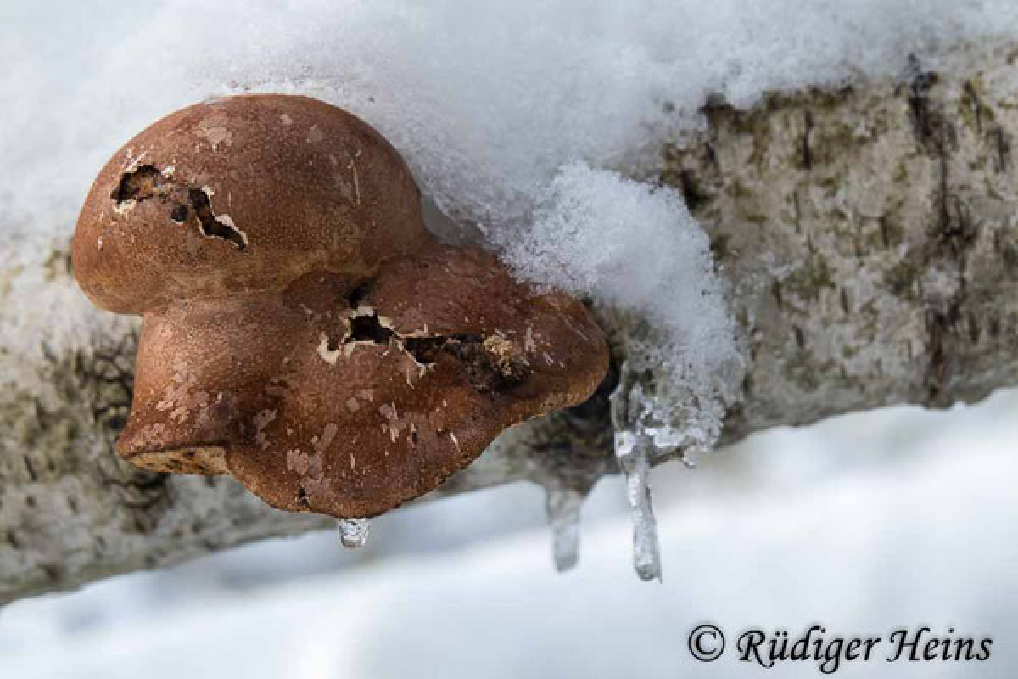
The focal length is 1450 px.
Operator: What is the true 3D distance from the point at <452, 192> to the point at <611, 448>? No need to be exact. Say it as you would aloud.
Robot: Seven centimetres
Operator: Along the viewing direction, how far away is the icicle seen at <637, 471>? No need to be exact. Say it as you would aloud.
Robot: Thirty-two centimetres
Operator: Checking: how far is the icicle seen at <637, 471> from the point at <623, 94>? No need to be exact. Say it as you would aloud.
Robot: Eight centimetres
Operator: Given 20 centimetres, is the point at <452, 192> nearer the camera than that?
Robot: No
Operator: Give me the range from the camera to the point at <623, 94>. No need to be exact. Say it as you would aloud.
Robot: Thirty-one centimetres
